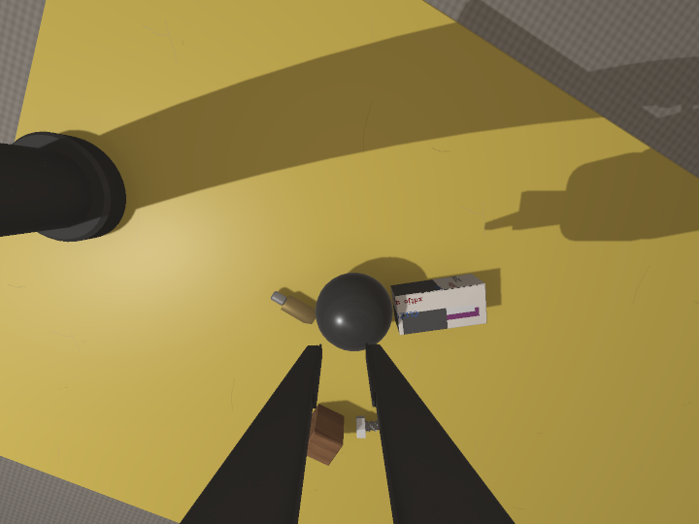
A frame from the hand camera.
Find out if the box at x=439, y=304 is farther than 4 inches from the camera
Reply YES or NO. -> YES
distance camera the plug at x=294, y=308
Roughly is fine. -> 10 inches
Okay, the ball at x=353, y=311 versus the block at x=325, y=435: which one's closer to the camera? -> the ball
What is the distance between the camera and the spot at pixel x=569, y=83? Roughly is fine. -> 37 inches
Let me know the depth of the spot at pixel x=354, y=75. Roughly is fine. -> 9 inches
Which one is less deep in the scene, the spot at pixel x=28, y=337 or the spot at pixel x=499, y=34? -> the spot at pixel x=28, y=337
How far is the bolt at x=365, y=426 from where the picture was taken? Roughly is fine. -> 12 inches
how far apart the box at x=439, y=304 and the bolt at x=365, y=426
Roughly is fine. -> 6 inches
